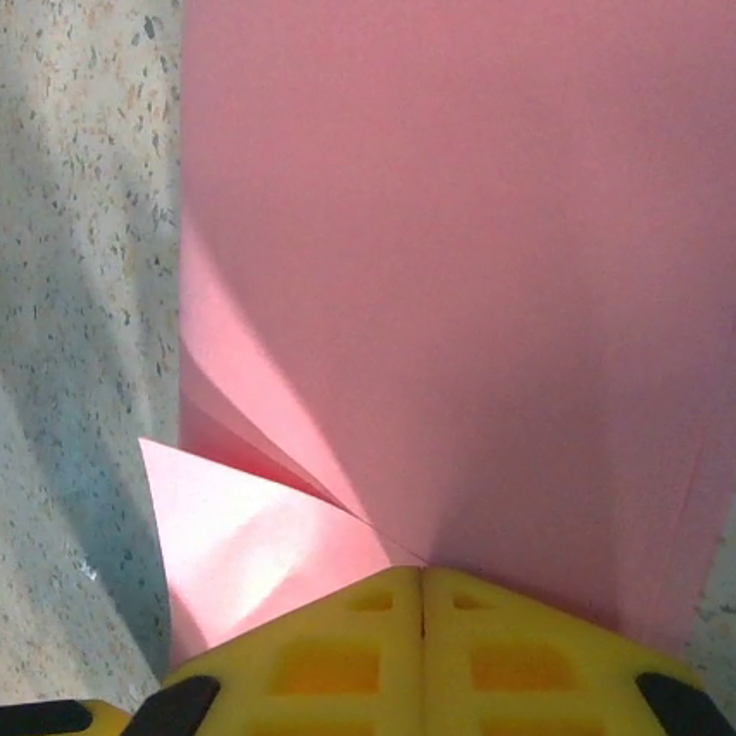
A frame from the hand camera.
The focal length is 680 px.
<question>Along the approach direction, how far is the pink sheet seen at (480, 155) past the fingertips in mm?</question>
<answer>16mm.</answer>
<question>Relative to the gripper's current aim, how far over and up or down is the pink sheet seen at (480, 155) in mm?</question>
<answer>6mm to the right / 57mm up.</answer>
